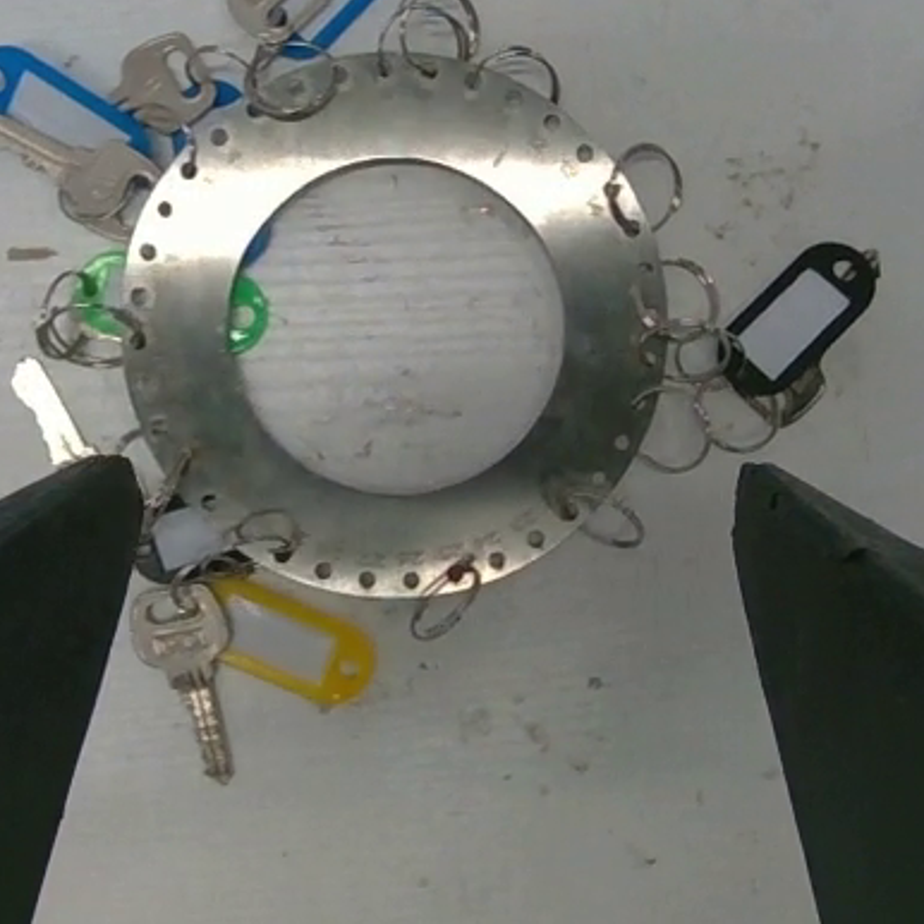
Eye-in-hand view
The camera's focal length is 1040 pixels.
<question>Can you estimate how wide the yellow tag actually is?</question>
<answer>22 mm</answer>
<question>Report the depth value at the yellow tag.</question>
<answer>269 mm</answer>
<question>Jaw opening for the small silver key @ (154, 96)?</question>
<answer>24 mm</answer>
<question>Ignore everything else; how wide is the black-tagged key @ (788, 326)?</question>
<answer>21 mm</answer>
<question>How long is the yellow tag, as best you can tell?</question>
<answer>40 mm</answer>
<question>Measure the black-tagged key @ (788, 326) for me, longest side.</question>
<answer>51 mm</answer>
